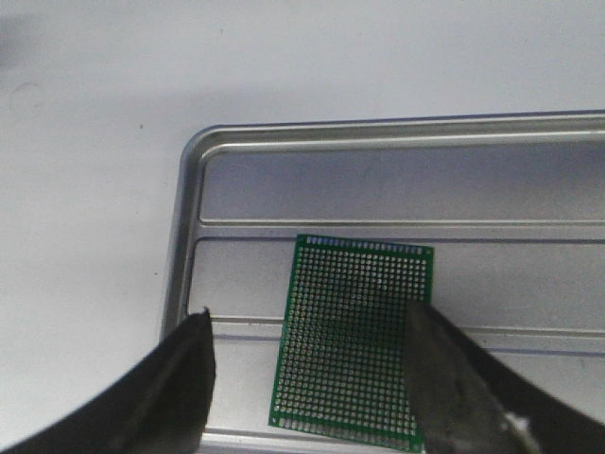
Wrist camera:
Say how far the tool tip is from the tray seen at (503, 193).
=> About 13.0 cm from the tray seen at (503, 193).
